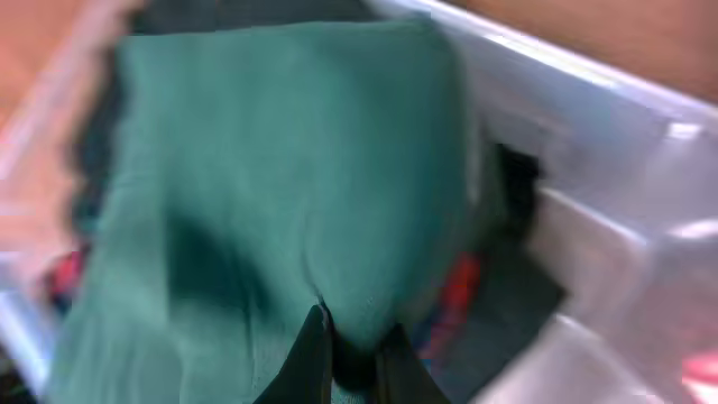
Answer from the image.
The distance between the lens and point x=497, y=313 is 0.209 meters.
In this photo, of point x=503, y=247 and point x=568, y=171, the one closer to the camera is point x=503, y=247.
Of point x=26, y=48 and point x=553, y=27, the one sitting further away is point x=26, y=48.
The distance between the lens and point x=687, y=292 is 0.221 meters.
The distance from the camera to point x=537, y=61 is 0.268 meters.
